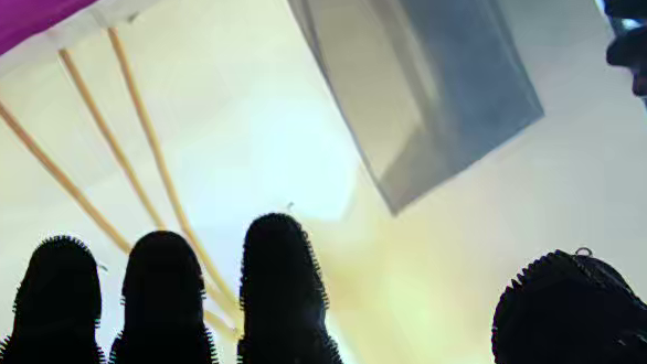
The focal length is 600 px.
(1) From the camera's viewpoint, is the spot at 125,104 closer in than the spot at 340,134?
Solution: yes
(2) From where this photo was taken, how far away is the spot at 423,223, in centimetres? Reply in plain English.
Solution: The camera is 91.1cm from the spot at 423,223.
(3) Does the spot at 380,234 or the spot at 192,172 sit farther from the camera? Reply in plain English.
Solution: Probably the spot at 380,234.
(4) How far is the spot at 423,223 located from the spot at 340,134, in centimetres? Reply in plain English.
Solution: Somewhere around 18.4cm.
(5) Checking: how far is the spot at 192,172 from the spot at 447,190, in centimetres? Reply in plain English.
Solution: Somewhere around 40.2cm.
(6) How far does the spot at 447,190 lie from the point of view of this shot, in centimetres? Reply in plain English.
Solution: 94.1cm from the camera.
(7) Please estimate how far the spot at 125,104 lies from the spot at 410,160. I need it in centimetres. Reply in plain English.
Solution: About 42.0cm apart.
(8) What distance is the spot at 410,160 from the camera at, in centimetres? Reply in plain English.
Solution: About 90.4cm from the camera.
